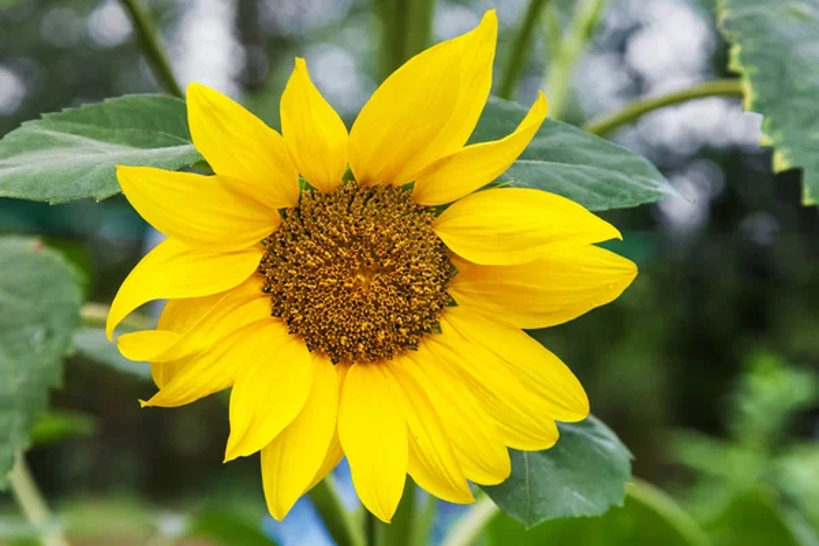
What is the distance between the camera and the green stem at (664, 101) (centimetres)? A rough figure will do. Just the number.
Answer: 54
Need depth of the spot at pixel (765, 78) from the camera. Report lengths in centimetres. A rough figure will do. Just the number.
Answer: 45
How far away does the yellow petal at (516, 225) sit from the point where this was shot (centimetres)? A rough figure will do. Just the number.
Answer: 39
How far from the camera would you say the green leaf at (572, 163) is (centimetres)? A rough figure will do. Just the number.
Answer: 41
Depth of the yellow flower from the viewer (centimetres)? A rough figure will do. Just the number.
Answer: 42
